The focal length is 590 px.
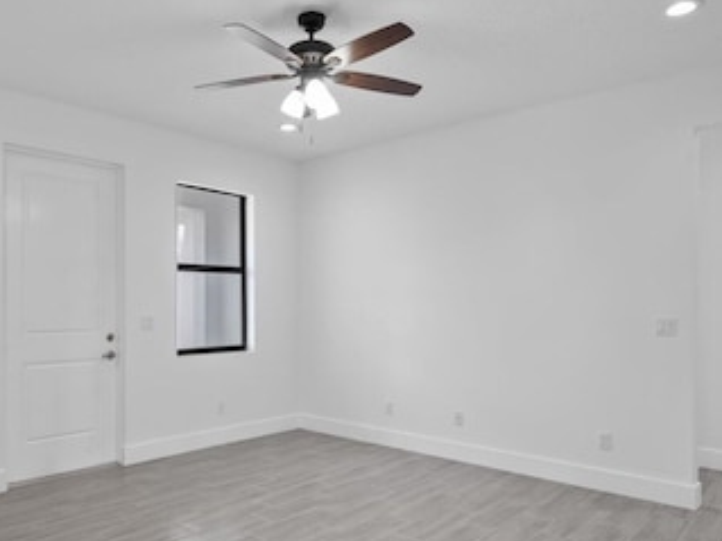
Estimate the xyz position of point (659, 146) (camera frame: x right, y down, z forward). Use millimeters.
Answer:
(1989, -833, 4284)

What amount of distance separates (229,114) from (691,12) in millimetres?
3103

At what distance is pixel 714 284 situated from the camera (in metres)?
5.16

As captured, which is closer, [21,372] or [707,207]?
[21,372]

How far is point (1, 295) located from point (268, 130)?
256 centimetres

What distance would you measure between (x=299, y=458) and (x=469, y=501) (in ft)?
5.24

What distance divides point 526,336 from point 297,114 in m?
2.62

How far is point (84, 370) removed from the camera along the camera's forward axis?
4.51m

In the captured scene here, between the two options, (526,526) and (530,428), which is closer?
(526,526)

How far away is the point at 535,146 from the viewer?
482 cm

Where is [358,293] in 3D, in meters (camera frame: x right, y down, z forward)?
(-0.06, 0.24, 5.88)

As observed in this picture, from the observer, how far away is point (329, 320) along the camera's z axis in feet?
20.0

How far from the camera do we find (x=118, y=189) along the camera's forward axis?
15.7 feet

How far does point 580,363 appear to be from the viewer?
4535mm

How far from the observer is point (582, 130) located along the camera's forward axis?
4603 mm

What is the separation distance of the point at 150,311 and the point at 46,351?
3.01 feet

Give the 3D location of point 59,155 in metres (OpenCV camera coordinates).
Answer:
(-2.35, -0.89, 4.35)

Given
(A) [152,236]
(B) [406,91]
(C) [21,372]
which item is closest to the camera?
(B) [406,91]

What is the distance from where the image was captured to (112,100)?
170 inches

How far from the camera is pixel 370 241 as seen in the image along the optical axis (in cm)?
581

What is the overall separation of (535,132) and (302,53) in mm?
2427

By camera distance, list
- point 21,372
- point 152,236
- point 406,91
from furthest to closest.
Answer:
point 152,236 > point 21,372 > point 406,91
